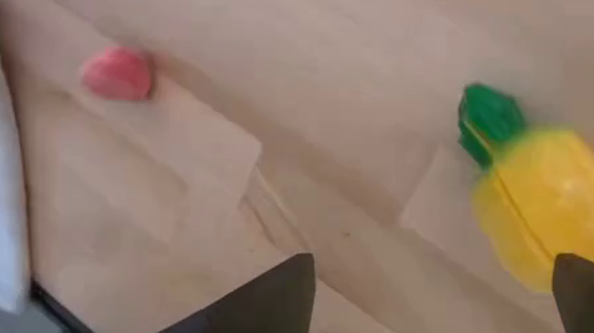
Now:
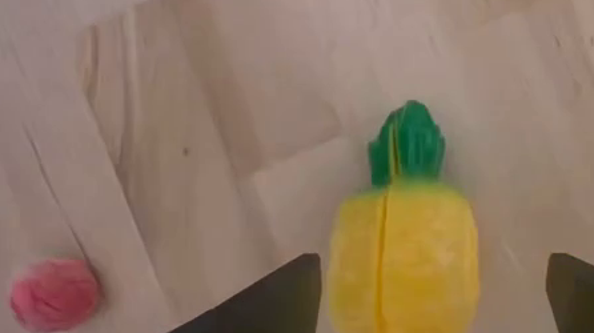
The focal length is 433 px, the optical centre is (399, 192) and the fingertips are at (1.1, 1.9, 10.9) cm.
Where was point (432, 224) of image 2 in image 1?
[541, 166]
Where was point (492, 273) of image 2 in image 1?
out of view
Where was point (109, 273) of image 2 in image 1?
out of view
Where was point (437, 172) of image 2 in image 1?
[521, 123]
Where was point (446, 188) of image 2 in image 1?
[536, 131]
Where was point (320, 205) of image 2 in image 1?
[460, 208]
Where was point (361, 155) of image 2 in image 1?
[460, 153]
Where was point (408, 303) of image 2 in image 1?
[570, 238]
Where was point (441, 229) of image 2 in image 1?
[553, 165]
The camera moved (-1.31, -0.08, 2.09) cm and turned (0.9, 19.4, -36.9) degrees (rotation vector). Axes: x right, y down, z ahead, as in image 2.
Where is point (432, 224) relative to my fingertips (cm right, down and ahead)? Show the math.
In image 1: (541, 166)
Lens distortion: small
With the camera's turn undone = (541, 166) rotated by (-0.9, -19.4, 36.9) degrees = (385, 215)
Shift in x = 385 - 432 = -47 px
Pixels from centre = 385 - 399 = -14 px
Depth = (focal length * move right - pixels from centre * move ahead) / shift = (433 * (-1.31) - (-14) * 2.09) / (-47) = (-567.23 - (-29.26)) / (-47) = -537.97 / (-47) = 11.4 cm
Right of the camera = (x - centre x) * depth / focal length = (432 - 399) * 11.4 / 433 = 0.9 cm
Down from the camera = (y - centre y) * depth / focal length = (224 - 192) * 11.4 / 433 = 0.8 cm
From the fingertips = (right, down, depth) - fingertips = (0.9, 0.8, 11.4) - (1.1, 1.9, 10.9) = (-0.2, -1.1, 0.5) cm
Would the fingertips close on that exact spot? maybe
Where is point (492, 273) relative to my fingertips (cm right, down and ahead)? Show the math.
In image 1: out of view, so can't triangulate
Depth by eye: about 15.9 cm
Right of the camera = (x - centre x) * depth / focal length = (492 - 399) * 15.9 / 433 = 3.4 cm
Down from the camera = (y - centre y) * depth / focal length = (273 - 192) * 15.9 / 433 = 3.0 cm
From the fingertips = (right, down, depth) - fingertips = (3.4, 3.0, 15.9) - (1.1, 1.9, 10.9) = (2.3, 1.1, 5.0) cm
Would the fingertips close on that exact spot? no
